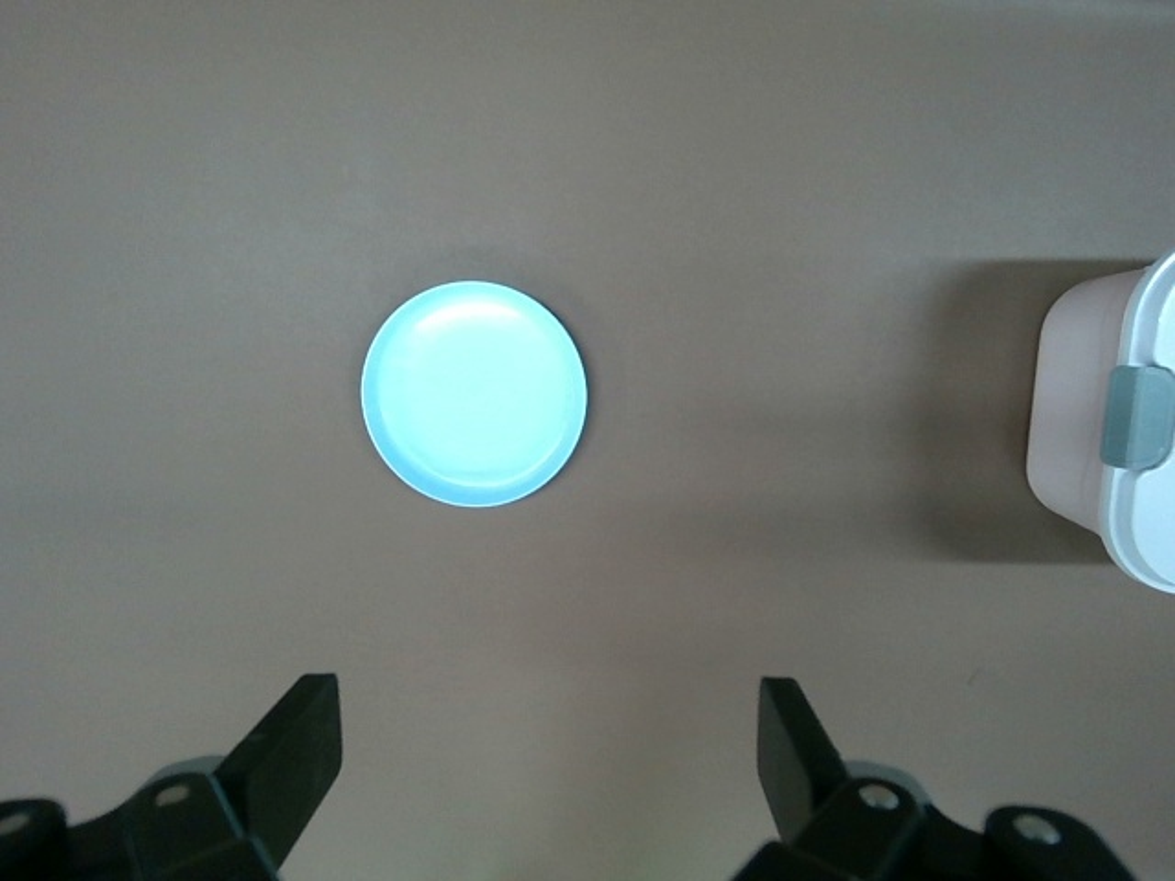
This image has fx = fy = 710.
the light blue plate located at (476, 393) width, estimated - 187 mm
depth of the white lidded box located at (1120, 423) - 447 mm
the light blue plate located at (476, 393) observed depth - 598 mm
